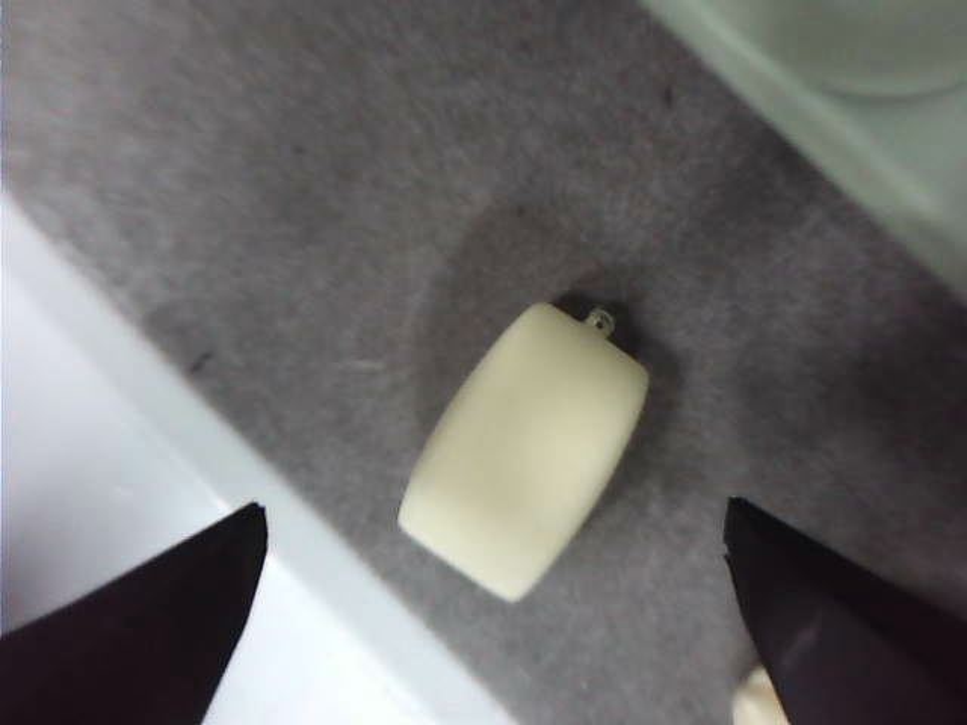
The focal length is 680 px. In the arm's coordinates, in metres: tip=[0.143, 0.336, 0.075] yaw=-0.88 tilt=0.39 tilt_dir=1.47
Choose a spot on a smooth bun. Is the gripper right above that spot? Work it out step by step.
Smooth bun: at (528, 447)
Spot straight below the gripper: (528, 490)
Error right in the picture ≈ 0.000 m
Error up in the picture ≈ 0.009 m
Picture right, in the arm's axes = (cos(yaw), sin(yaw)) = (cos(-0.88), sin(-0.88)) = (0.637, -0.771)
Picture up, in the arm's axes = (-sin(yaw), cos(yaw)) = (0.771, 0.637)
Move = error right * picture right + error up * picture up = 0.000 * (0.637, -0.771) + 0.009 * (0.771, 0.637) = (0.007, 0.006) m
Goal = tip + move = (0.143, 0.336) + (0.007, 0.006) = (0.150, 0.342) m
Length of the move = sqrt(0.007^2 + 0.006^2) = 0.009 m
Lined up (within 0.02 m)? 0.009 < 0.02, so yes
